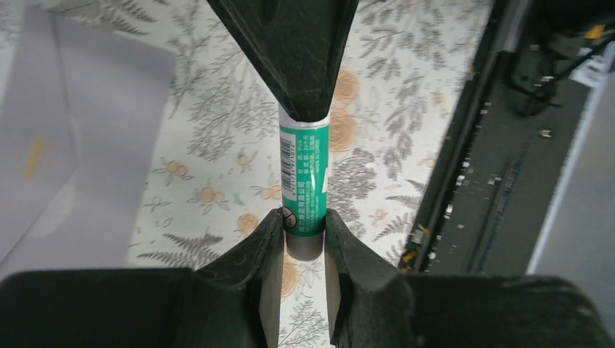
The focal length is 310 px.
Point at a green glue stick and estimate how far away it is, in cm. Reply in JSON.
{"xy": [304, 137], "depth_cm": 11.2}
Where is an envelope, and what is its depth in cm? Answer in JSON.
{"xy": [86, 96], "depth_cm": 24.7}
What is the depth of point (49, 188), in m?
0.247
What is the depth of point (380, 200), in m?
0.304
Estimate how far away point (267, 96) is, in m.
0.275
